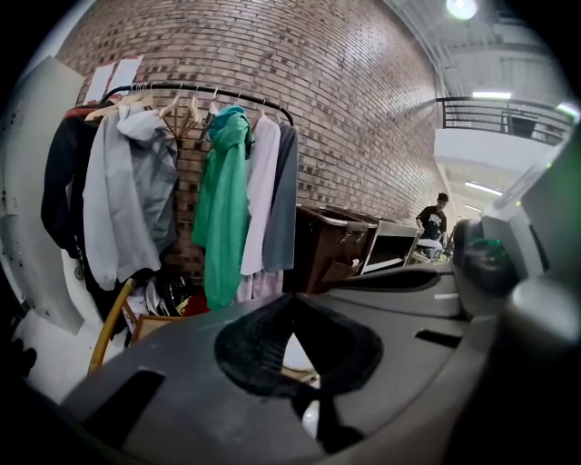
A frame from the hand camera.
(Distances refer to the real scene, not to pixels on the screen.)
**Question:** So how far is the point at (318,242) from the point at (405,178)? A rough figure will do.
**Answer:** 1848 mm

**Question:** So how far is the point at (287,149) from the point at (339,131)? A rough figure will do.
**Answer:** 800 mm

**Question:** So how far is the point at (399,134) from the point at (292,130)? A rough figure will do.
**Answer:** 1706 mm

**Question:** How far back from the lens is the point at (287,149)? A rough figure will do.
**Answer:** 417 mm

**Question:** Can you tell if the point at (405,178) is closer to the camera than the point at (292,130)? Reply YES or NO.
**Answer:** NO

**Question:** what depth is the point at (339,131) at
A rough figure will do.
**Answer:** 903 mm

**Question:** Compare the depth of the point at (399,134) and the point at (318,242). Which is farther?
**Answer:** the point at (399,134)

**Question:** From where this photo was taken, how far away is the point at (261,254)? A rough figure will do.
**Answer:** 476 mm

